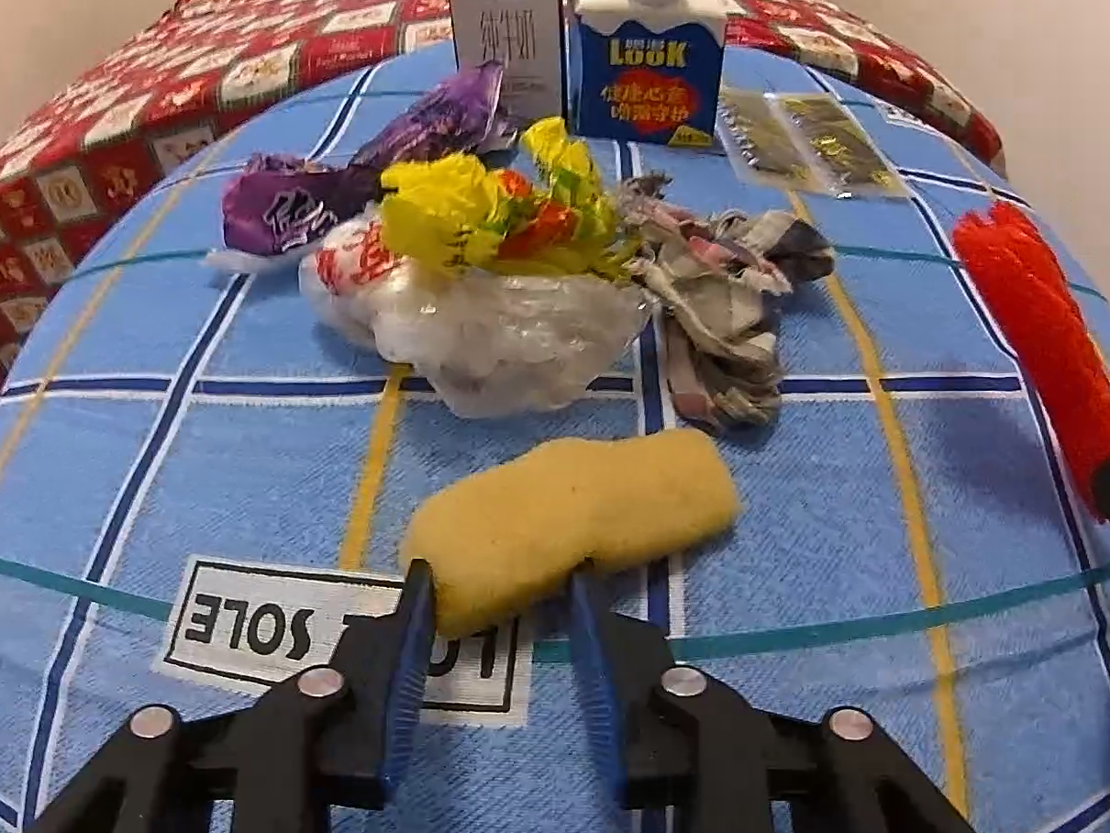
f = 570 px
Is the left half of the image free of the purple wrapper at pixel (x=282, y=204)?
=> no
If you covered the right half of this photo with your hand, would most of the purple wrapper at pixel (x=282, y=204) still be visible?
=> yes
